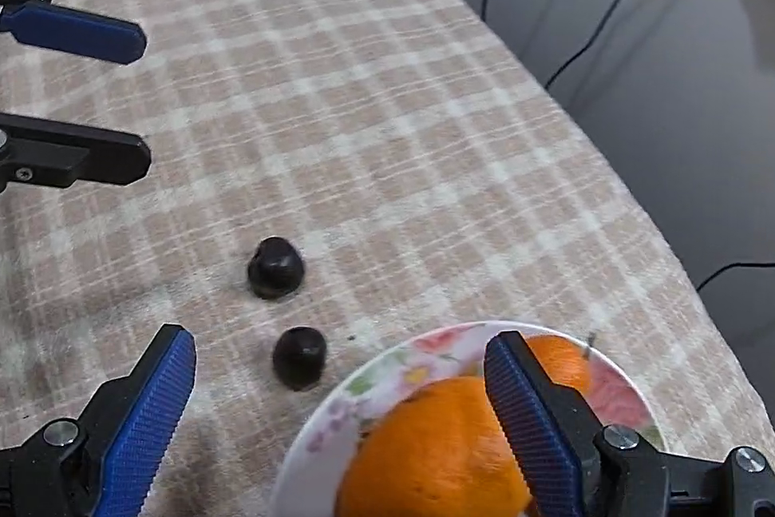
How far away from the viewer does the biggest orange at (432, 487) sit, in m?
Approx. 0.119 m.
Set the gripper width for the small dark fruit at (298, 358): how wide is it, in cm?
Approx. 2.2 cm.
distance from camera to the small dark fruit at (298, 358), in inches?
Approx. 7.5 in.
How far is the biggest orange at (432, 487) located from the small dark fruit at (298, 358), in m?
Approx. 0.084 m.
